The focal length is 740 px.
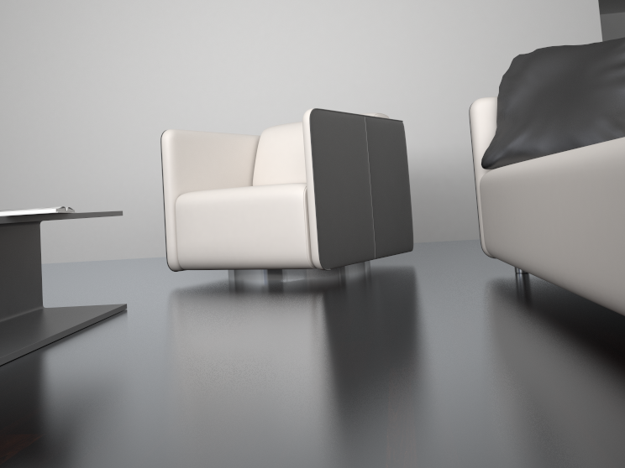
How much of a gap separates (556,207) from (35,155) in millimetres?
4301

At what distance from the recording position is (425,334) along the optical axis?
5.46ft

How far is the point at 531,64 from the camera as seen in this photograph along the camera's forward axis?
2.68 meters

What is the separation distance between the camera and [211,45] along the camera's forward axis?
4.96 meters

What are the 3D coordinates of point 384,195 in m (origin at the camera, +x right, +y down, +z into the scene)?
(0.31, -0.17, 3.24)

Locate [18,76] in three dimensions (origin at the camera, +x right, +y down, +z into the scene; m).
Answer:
(-2.11, -1.12, 5.13)

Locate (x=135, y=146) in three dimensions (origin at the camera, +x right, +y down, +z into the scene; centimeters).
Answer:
(-123, -60, 506)

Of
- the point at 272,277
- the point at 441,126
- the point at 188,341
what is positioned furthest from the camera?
the point at 441,126

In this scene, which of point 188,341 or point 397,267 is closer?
point 188,341

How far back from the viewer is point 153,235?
5.07 metres

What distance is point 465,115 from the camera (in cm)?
480

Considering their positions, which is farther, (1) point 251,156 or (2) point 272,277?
(1) point 251,156

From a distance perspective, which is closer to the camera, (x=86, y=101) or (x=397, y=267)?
(x=397, y=267)

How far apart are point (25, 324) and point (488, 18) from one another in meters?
3.70

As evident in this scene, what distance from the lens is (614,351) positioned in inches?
54.6

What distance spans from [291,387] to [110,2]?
4434mm

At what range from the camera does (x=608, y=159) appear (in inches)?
51.4

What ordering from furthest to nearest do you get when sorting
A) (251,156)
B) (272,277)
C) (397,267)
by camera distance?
1. (251,156)
2. (397,267)
3. (272,277)

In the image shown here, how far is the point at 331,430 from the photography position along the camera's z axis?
1019 millimetres

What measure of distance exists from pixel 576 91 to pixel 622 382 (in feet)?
5.13

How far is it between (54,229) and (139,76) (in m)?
1.23

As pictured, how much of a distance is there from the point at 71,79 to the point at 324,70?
1.80 m

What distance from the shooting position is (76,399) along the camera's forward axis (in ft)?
4.14
